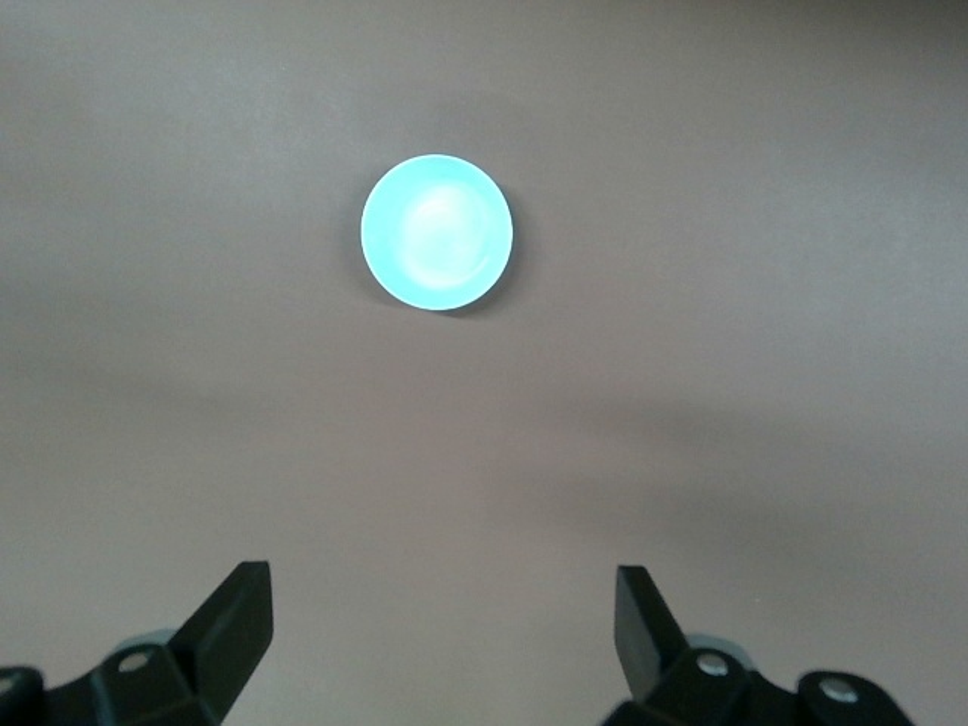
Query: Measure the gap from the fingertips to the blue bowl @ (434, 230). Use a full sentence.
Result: The straight-line distance between the gripper tips and the blue bowl is 0.376 m.
